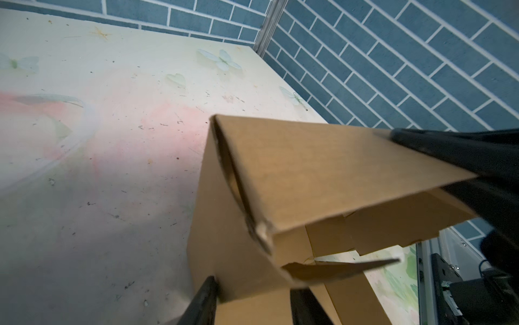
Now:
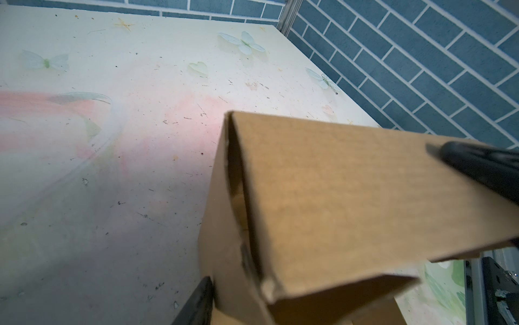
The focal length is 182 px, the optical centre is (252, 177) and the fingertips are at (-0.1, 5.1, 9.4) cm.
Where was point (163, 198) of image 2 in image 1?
[136, 199]
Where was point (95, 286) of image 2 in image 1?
[58, 286]
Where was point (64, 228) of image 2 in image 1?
[25, 228]
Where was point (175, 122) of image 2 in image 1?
[150, 128]
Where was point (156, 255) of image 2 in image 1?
[127, 254]
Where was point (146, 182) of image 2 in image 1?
[118, 184]
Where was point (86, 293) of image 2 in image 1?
[48, 293]
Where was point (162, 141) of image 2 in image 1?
[137, 145]
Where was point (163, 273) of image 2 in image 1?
[133, 273]
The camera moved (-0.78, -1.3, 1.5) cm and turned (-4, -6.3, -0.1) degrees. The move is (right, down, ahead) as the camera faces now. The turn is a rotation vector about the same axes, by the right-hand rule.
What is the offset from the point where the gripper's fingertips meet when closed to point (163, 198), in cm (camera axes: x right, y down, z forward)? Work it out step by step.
In image 1: (136, 199)
Lens distortion: small
With the camera's turn undone = (136, 199) rotated by (4, 6.3, 0.1) degrees = (163, 185)
Shift in y = 185 − 198 = -13 px
Pixels from centre = 185 − 177 = 8 px
Depth = (focal length × move down − pixels from centre × move ahead) / shift = (182 × (-1.3) − 8 × 1.5) / (-13) = (-236.6 − 12) / (-13) = -248.6 / (-13) = 19.1 cm
Right of the camera = (x − centre x) × depth / focal length = (163 − 252) × 19.1 / 182 = -9.3 cm
Down from the camera = (y − centre y) × depth / focal length = (198 − 177) × 19.1 / 182 = 2.2 cm
From the fingertips = (right, down, depth) − fingertips = (-9.3, 2.2, 19.1) − (-0.1, 5.1, 9.4) = (-9.2, -2.9, 9.7) cm
Would closing now pinch that exact spot? no
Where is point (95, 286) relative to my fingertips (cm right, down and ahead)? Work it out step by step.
In image 1: (58, 286)
Lens distortion: small
With the camera's turn undone = (58, 286) rotated by (4, 6.3, 0.1) degrees = (102, 260)
Shift in y = 260 − 286 = -26 px
Pixels from centre = 260 − 177 = 83 px
Depth = (focal length × move down − pixels from centre × move ahead) / shift = (182 × (-1.3) − 83 × 1.5) / (-26) = (-236.6 − 124.5) / (-26) = -361.1 / (-26) = 13.9 cm
Right of the camera ≈ -12.1 cm
Down from the camera ≈ 7.7 cm
From the fingertips = (right, down, depth) − fingertips = (-12.1, 7.7, 13.9) − (-0.1, 5.1, 9.4) = (-12.0, 2.6, 4.5) cm
Would closing now pinch that exact spot? no
